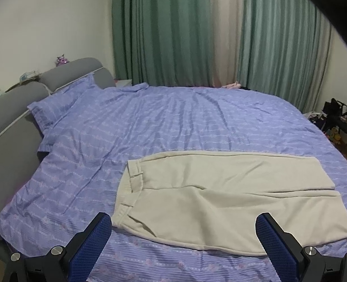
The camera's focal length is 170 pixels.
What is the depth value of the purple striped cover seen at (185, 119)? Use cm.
101 centimetres
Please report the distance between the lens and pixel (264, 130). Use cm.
93 centimetres
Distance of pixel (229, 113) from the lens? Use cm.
109 centimetres
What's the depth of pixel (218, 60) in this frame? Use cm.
221 centimetres
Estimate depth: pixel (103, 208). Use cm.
53 centimetres
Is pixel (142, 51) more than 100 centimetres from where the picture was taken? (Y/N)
Y
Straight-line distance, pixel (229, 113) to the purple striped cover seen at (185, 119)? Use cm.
31 centimetres
